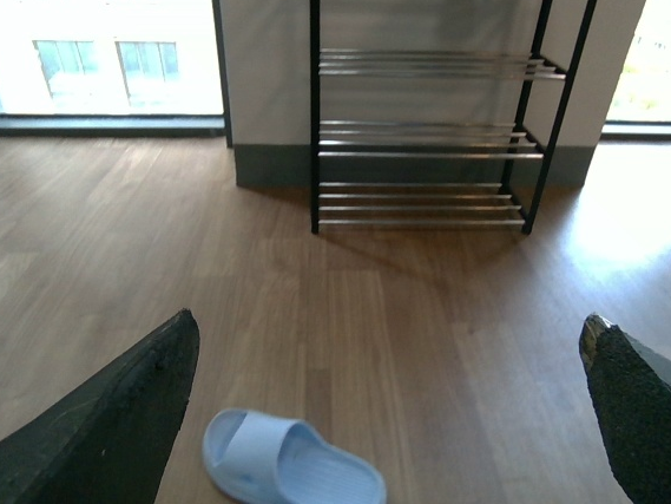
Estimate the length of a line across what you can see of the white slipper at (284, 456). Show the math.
Real size ≈ 19.2 cm
Edge pixels: (203, 456), (355, 456)
Size in the image = 355 - 203 = 152 px
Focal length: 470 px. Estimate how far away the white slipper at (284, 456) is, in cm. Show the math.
Depth = focal length × real size / size in the image = 470 × 19.2 / 152 = 59.4 cm
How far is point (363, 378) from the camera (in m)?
0.705
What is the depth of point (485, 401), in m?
0.671
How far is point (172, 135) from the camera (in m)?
1.567
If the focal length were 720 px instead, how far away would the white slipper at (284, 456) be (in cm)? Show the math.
Depth = focal length × real size / size in the image = 720 × 19.2 / 152 = 90.9 cm
